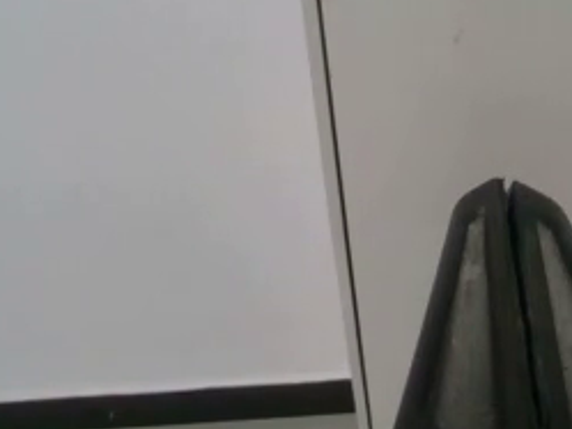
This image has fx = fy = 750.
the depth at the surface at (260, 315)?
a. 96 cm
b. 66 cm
a. 96 cm
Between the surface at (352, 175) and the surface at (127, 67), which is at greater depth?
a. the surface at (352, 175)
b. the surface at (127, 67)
b. the surface at (127, 67)
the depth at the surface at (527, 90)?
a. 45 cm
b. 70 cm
a. 45 cm
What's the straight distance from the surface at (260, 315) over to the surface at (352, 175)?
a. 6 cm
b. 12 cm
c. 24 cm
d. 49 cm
d. 49 cm
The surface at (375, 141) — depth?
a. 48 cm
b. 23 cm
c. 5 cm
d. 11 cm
a. 48 cm
